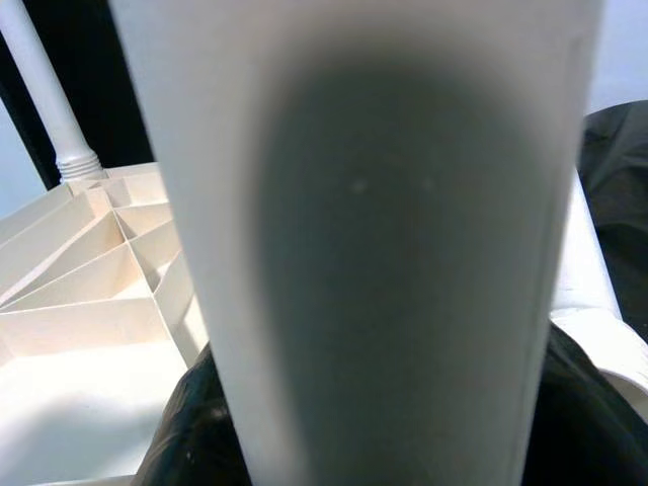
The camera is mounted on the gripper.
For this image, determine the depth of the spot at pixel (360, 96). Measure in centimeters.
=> About 3.7 cm.
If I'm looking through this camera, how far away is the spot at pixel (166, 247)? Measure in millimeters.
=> It's roughly 316 mm from the lens.
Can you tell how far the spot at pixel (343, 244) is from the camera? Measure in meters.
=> About 0.043 m from the camera.
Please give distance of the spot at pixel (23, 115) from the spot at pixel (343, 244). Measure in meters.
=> 0.575 m
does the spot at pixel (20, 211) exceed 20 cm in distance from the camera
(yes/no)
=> yes
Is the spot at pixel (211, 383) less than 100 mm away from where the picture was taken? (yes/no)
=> yes
